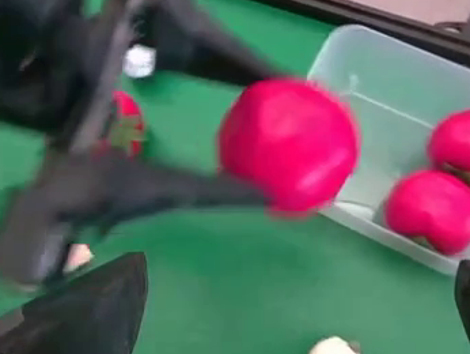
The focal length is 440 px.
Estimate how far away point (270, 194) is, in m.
0.201
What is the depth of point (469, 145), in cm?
33.2
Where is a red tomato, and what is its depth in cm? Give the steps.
Position in the image: (288, 139)
Opposite edges: (235, 102), (344, 181)
Size in the image = sqrt((344 - 235)^2 + (181 - 102)^2) = 135 px
Real size: about 6.3 cm
Depth = focal length * real size / size in the image = 440 * 6.3 / 135 = 20.5 cm
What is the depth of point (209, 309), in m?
0.373
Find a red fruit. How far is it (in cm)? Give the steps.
Position in the image: (431, 206)
Opposite edges: (420, 242), (449, 175)
Size in the image = sqrt((449 - 420)^2 + (242 - 175)^2) = 73 px
Real size: about 5.5 cm
Depth = focal length * real size / size in the image = 440 * 5.5 / 73 = 33.2 cm
